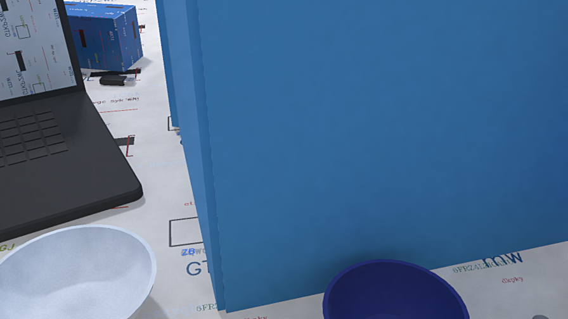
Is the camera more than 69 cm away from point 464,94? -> no
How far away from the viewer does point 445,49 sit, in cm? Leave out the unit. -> 28.9
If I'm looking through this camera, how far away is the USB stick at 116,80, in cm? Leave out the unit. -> 66.1
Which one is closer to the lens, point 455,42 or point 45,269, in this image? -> point 455,42
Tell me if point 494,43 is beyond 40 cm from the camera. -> no
